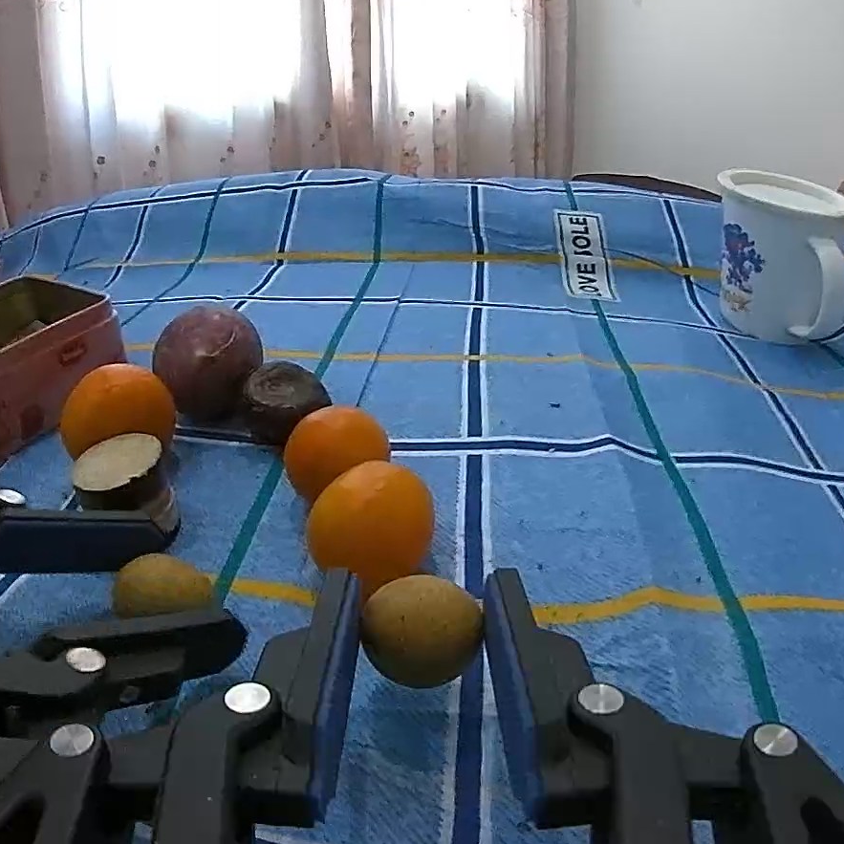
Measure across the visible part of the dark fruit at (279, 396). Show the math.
True span ≈ 3.5 cm
Endpoints: (245, 426), (310, 372)
Span in pixels = √((310 − 245)² + (426 − 372)²) = 85 px
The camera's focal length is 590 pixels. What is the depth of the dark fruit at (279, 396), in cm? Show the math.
Depth = focal length × true span / span in pixels = 590 × 3.5 / 85 = 24.3 cm
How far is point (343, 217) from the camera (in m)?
0.44
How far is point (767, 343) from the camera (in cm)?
31.8
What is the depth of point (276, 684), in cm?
8.4
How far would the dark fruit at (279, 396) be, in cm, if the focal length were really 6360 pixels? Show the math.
Depth = focal length × true span / span in pixels = 6360 × 3.5 / 85 = 261.9 cm
